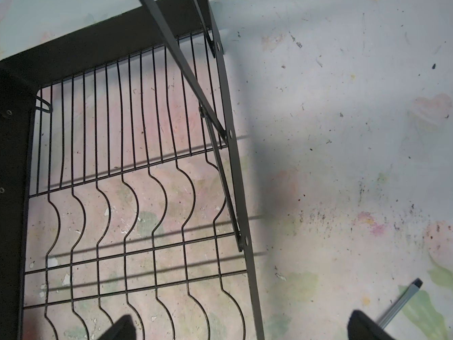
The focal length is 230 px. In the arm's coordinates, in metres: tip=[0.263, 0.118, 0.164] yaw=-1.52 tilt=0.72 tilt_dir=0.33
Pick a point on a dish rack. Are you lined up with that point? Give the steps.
Dish rack: pixel (110, 231)
Spot straight below the gripper: (272, 278)
Error right in the image ≈ -0.200 m
Error up in the image ≈ 0.050 m
Image right, in the arm's axes = (cos(yaw), sin(yaw)) = (cos(-1.52), sin(-1.52)) = (0.051, -0.999)
Image up, in the arm's axes = (-sin(yaw), cos(yaw)) = (0.999, 0.051)
Move = error right × image right + error up × image up = -0.200 × (0.051, -0.999) + 0.050 × (0.999, 0.051) = (0.040, 0.202) m
New position = tip + move = (0.263, 0.118) + (0.040, 0.202) = (0.303, 0.320) m
Distance to move = √(0.040² + 0.202²) = 0.206 m
Lined up (within 0.02 m)? 0.206 ≥ 0.02, so no
